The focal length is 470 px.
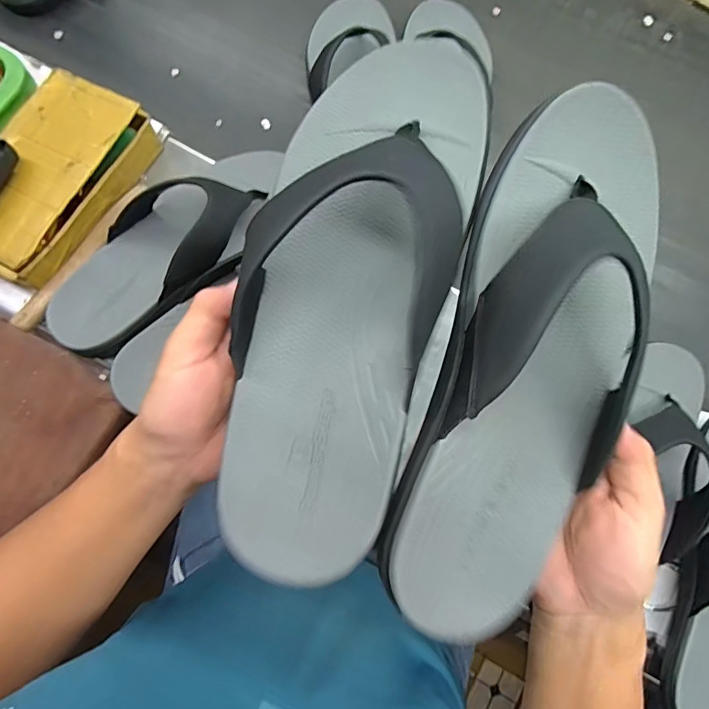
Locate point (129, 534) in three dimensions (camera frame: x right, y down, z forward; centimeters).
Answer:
(-12.7, 10.2, 26.8)

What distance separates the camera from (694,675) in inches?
14.43

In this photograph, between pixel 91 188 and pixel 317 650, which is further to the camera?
pixel 91 188

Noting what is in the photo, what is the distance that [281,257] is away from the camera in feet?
0.80

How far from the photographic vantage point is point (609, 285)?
0.21 m

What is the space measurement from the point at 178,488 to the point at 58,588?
0.275ft

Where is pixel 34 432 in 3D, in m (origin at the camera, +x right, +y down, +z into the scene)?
(-0.324, 0.079, 0.479)

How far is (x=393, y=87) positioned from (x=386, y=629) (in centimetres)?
35.5

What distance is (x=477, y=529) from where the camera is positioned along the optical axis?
236 mm

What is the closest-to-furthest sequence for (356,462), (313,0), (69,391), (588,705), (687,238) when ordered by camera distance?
1. (356,462)
2. (588,705)
3. (69,391)
4. (687,238)
5. (313,0)

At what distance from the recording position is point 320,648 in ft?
0.91

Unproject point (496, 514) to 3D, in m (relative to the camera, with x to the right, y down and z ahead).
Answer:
(0.072, 0.081, 0.239)

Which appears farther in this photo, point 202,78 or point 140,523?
point 202,78

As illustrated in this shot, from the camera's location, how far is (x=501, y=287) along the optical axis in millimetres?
203

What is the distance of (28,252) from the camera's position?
431mm

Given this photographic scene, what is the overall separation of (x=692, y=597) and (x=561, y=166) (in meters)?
0.37

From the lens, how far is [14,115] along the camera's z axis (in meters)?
0.47

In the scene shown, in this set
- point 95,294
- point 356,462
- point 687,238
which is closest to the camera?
point 356,462

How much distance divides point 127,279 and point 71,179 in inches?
4.11

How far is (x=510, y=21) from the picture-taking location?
23.87 inches

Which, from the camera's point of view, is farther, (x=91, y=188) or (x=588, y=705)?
(x=91, y=188)

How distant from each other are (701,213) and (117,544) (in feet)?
2.18

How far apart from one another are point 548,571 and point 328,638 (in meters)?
0.14
